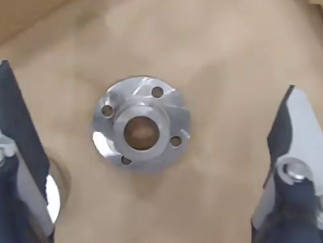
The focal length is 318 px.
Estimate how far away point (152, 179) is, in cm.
19.3
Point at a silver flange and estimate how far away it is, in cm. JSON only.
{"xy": [143, 129], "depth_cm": 18.3}
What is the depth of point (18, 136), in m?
0.10
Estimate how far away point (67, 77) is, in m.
0.18
